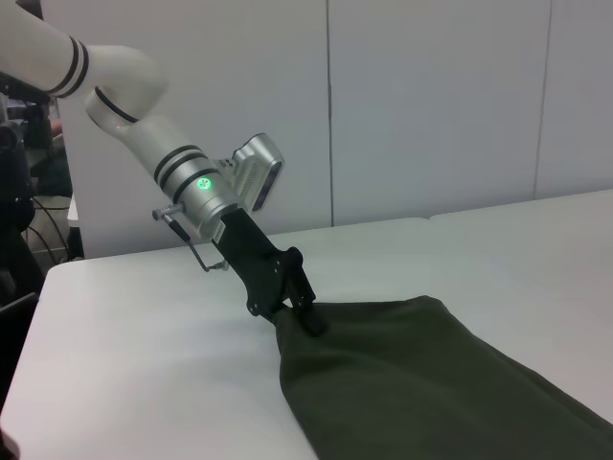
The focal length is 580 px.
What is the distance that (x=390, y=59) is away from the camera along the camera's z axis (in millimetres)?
917

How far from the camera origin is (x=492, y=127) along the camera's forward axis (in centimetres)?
100.4

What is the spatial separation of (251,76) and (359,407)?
558mm

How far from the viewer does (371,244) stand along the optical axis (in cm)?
88.0

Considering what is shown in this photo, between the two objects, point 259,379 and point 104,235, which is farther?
point 104,235

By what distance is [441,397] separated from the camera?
1.631 feet

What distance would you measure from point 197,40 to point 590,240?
63.7cm

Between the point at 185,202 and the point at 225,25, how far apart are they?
376mm

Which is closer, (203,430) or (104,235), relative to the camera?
(203,430)

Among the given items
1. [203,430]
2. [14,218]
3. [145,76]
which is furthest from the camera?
[14,218]

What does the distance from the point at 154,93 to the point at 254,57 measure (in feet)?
1.00

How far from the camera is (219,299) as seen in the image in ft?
2.35

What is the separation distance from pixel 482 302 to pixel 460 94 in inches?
16.92

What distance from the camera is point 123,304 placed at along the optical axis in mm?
716

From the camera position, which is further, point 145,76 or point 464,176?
point 464,176

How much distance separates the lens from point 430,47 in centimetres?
92.6

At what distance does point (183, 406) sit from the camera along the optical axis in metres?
0.51

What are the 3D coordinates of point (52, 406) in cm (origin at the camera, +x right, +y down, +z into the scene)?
(-23.1, 15.5, 52.0)

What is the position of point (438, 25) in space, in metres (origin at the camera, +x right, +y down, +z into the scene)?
(0.198, -0.324, 0.917)

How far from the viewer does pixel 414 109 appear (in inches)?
37.64

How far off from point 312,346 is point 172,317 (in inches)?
7.38

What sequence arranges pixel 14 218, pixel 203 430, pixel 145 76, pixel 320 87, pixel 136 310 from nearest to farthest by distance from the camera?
1. pixel 203 430
2. pixel 145 76
3. pixel 136 310
4. pixel 320 87
5. pixel 14 218

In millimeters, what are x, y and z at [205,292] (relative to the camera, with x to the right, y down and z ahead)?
(-135, 78, 738)
